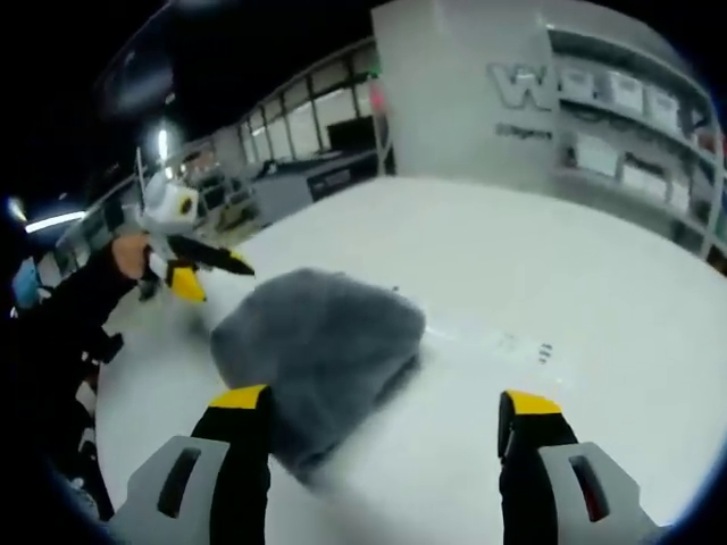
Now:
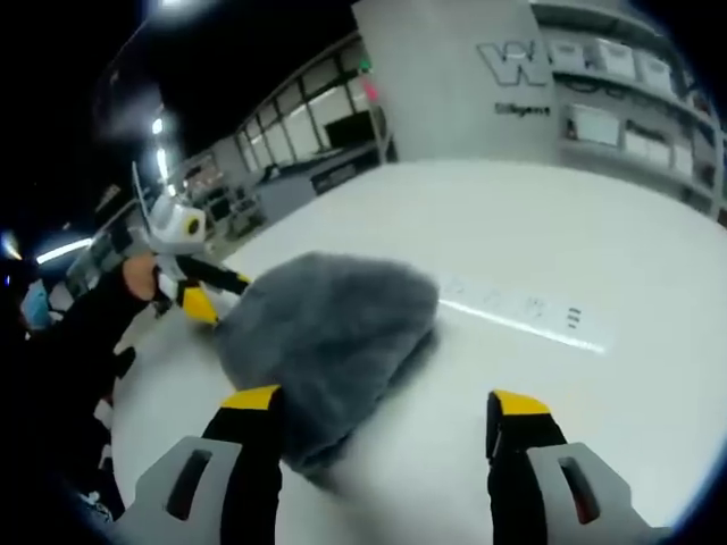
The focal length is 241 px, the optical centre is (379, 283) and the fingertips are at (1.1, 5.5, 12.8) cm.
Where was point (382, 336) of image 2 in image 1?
[370, 358]
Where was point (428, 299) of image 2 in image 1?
[415, 327]
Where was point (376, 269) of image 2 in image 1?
[367, 295]
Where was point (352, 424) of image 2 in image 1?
[341, 434]
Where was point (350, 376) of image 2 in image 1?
[340, 391]
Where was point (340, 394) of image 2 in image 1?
[330, 406]
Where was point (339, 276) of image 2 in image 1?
[332, 298]
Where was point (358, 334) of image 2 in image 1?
[348, 353]
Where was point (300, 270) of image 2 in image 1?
[295, 286]
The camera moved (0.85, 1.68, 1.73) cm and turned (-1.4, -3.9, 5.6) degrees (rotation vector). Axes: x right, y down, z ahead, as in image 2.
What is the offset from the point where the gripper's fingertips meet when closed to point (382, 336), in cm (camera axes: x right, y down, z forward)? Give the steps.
Match in image 1: (370, 358)
Lens distortion: too large to triangulate
Depth by eye ~ 15.8 cm
Right of the camera = (x - centre x) * depth / focal length = (382 - 379) * 15.8 / 241 = 0.2 cm
Down from the camera = (y - centre y) * depth / focal length = (336 - 283) * 15.8 / 241 = 3.5 cm
From the fingertips = (right, down, depth) - fingertips = (0.2, 3.5, 15.8) - (1.1, 5.5, 12.8) = (-0.9, -2.0, 3.0) cm
Would closing now pinch that exact spot? no
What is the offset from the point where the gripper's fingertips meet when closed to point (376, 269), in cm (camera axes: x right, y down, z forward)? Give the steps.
Match in image 1: (367, 295)
Lens distortion: small
Without the rotation = (367, 295) rotated by (1.4, 3.9, -5.6) degrees = (384, 289)
Shift in y = 289 - 269 = 20 px
Pixels from centre = 289 - 283 = 6 px
Depth = (focal length * move down - pixels from centre * move ahead) / shift = (241 * 1.68 - 6 * 1.73) / 20 = (404.88 - 10.38) / 20 = 394.5 / 20 = 19.7 cm
Right of the camera = (x - centre x) * depth / focal length = (376 - 379) * 19.7 / 241 = -0.2 cm
Down from the camera = (y - centre y) * depth / focal length = (269 - 283) * 19.7 / 241 = -1.1 cm
From the fingertips = (right, down, depth) - fingertips = (-0.2, -1.1, 19.7) - (1.1, 5.5, 12.8) = (-1.3, -6.6, 6.9) cm
Would closing now pinch that exact spot? no
